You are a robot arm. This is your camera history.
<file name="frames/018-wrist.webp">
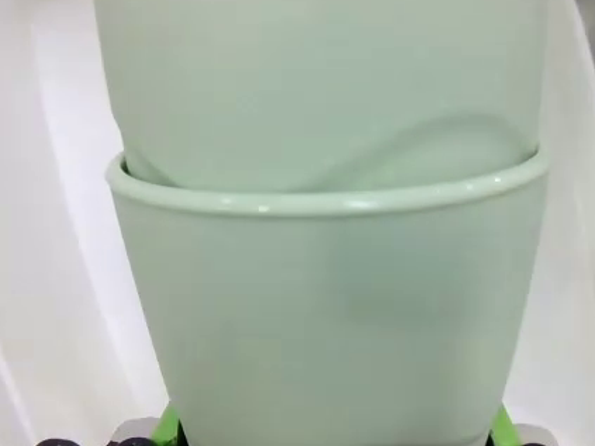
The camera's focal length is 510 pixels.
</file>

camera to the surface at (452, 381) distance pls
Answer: Approximately 7.4 centimeters
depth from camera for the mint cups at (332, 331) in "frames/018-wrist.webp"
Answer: Approximately 6.6 centimeters
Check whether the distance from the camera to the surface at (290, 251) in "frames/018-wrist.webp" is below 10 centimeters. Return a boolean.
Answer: True
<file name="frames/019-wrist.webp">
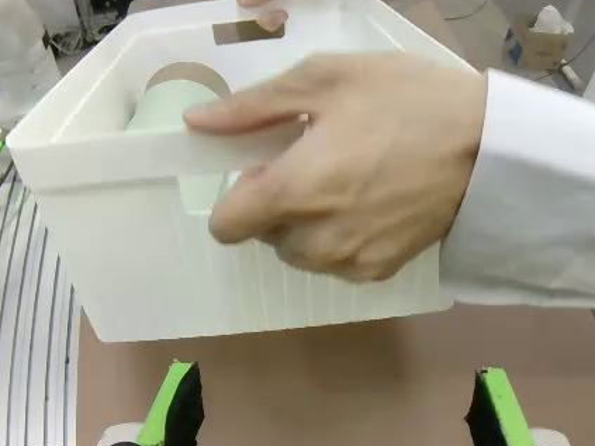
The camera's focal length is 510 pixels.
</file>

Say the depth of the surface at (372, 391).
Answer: Approximately 49.7 centimeters
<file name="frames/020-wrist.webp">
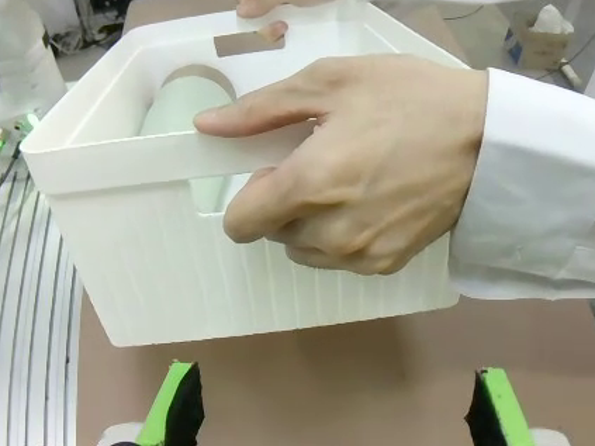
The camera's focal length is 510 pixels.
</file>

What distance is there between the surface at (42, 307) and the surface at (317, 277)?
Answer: Approximately 56.7 centimeters
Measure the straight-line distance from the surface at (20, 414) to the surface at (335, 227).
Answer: Approximately 62.9 centimeters
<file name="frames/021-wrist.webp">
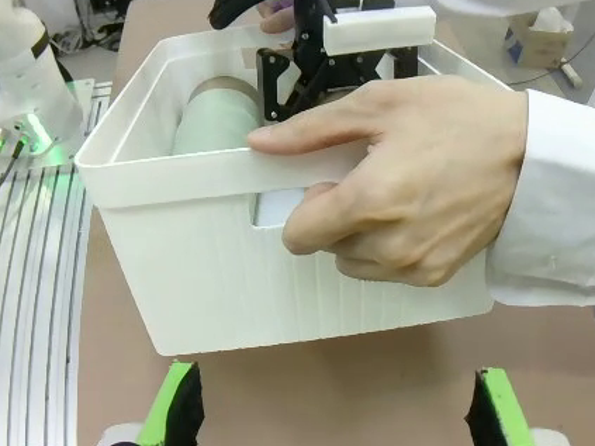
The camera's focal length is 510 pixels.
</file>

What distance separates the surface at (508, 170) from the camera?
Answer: Approximately 21.0 centimeters
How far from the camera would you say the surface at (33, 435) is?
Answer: Approximately 58.8 centimeters
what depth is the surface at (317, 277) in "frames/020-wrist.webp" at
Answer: Approximately 31.1 centimeters
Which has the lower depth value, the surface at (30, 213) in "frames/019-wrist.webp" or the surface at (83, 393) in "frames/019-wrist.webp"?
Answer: The surface at (83, 393) in "frames/019-wrist.webp"
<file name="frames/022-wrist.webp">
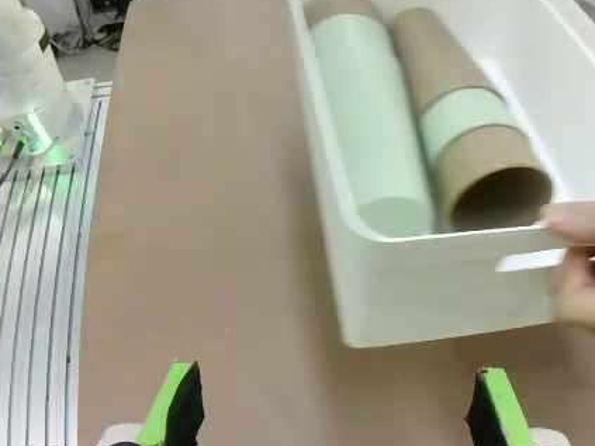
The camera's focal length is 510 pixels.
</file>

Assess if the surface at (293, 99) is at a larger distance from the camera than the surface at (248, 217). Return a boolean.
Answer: True
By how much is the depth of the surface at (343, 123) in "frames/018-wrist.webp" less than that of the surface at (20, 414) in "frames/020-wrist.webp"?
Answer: 54.7 centimeters
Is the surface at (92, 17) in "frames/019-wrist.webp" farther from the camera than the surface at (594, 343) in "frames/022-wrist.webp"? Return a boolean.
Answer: True
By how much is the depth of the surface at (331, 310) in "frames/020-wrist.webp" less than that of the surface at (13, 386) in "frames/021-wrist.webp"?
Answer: 29.8 centimeters
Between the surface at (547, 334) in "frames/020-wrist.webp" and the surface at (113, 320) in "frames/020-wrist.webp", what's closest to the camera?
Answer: The surface at (113, 320) in "frames/020-wrist.webp"
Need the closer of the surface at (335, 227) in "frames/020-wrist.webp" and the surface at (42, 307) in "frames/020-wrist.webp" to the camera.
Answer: The surface at (335, 227) in "frames/020-wrist.webp"
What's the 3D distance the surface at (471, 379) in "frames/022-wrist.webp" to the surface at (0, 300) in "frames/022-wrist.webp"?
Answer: Approximately 68.8 centimeters
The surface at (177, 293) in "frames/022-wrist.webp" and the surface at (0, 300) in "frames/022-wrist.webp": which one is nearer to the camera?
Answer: The surface at (177, 293) in "frames/022-wrist.webp"
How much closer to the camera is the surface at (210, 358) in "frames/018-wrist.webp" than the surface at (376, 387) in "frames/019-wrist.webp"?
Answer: 42.5 centimeters
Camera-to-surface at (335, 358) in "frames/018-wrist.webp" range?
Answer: Approximately 6.8 centimeters
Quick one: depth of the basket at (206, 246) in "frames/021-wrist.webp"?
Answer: Approximately 29.4 centimeters
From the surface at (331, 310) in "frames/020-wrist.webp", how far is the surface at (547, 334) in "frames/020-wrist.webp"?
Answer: Approximately 34.3 centimeters
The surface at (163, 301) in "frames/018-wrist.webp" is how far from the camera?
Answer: Approximately 7.5 centimeters
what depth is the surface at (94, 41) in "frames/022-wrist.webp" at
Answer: Approximately 231.4 centimeters
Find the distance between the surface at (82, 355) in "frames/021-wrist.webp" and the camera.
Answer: Approximately 51.5 centimeters
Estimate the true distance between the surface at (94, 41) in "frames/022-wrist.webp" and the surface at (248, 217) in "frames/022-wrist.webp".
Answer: Approximately 215.2 centimeters
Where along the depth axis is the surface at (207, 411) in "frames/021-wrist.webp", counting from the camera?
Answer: Approximately 48.4 centimeters
